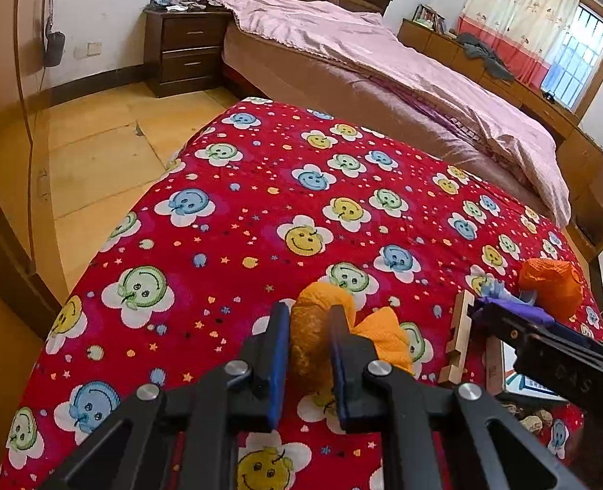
the red smiley-flower cloth at (230, 226) distance from viewpoint:
196 mm
3D dist the red smiley-flower cloth at (230, 226) to the crumpled orange wrapper at (315, 327):
104 mm
range to the crumpled orange wrapper at (315, 327):
120 mm
point (493, 271) ↔ point (82, 331) distance:
323 mm
range point (308, 164) to point (385, 252):
112 mm
camera depth of point (308, 164):
270 mm
viewer distance to point (228, 333):
149 mm
point (82, 331) distance to camera:
121 mm
